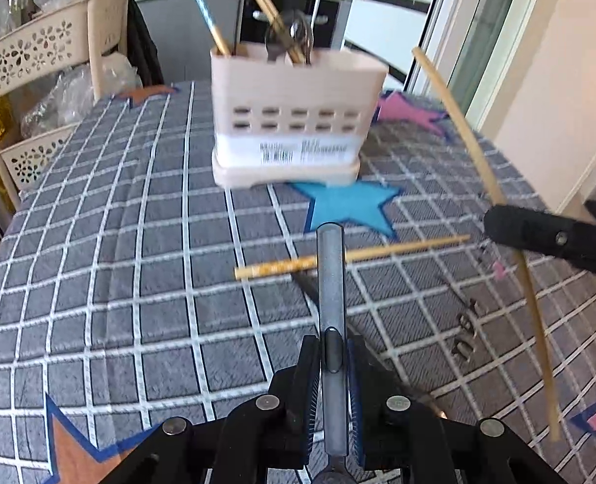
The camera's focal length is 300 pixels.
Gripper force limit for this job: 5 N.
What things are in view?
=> Utensil holder, chopsticks, metal utensil, patterned tablecloth, gripper, shelf rack
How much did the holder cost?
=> Can't tell from the photo
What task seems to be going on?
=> The gripper seems to be picking up utensils from the table, likely to put them in the holder.
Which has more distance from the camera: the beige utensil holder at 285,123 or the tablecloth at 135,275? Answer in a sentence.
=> The beige utensil holder is farther.
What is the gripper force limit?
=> 5 N
